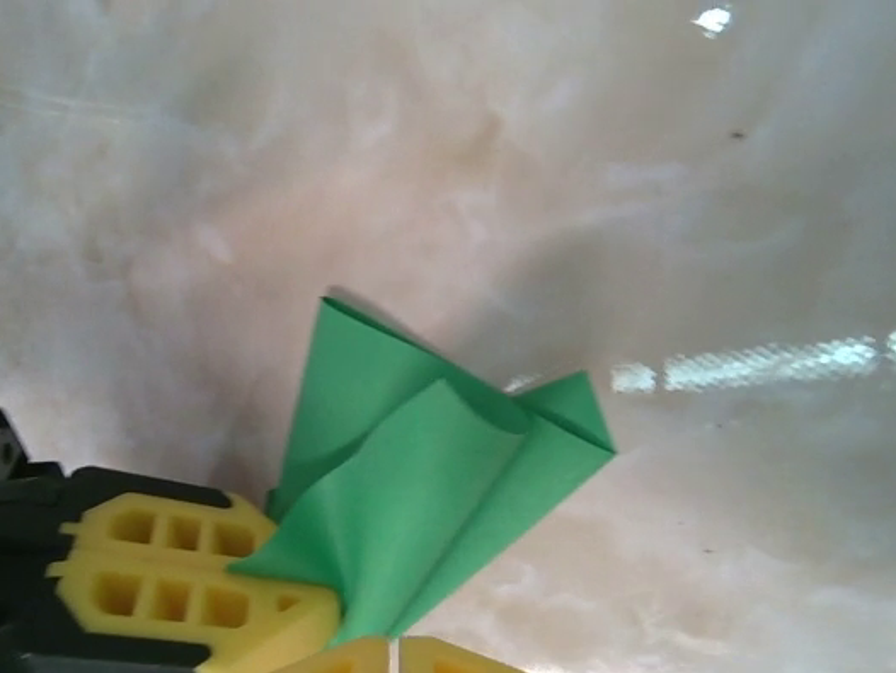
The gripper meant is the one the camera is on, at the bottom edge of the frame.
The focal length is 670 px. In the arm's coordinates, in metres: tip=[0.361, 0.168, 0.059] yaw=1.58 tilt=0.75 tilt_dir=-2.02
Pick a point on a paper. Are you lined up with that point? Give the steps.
Paper: pixel (435, 484)
Where the gripper would land, going straight down: (562, 561)
Error right in the picture ≈ -0.022 m
Error up in the picture ≈ 0.014 m
Picture right, in the arm's axes = (cos(yaw), sin(yaw)) = (cos(1.58), sin(1.58)) = (-0.009, 1.000)
Picture up, in the arm's axes = (-sin(yaw), cos(yaw)) = (-1.000, -0.009)
Move = error right · picture right + error up · picture up = -0.022 · (-0.009, 1.000) + 0.014 · (-1.000, -0.009) = (-0.014, -0.022) m
Target = tip + move = (0.361, 0.168) + (-0.014, -0.022) = (0.347, 0.146) m
Length of the move = √((-0.014)² + (-0.022)²) = 0.026 m
Lined up (within 0.02 m)? 0.026 ≥ 0.02, so no
